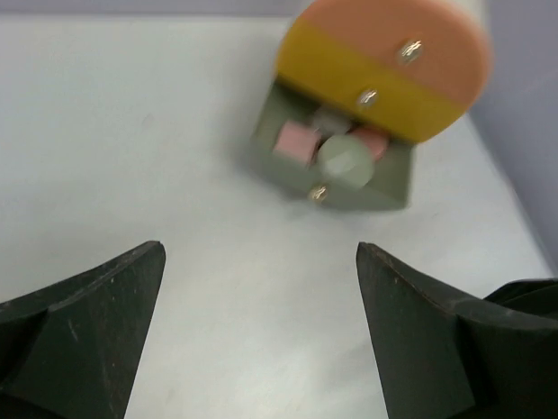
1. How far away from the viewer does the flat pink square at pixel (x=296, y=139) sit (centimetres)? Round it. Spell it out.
forty-seven centimetres
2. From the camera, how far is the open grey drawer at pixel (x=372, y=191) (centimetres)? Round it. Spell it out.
forty-two centimetres
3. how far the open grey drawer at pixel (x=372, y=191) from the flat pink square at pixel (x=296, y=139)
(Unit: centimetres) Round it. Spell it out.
twelve centimetres
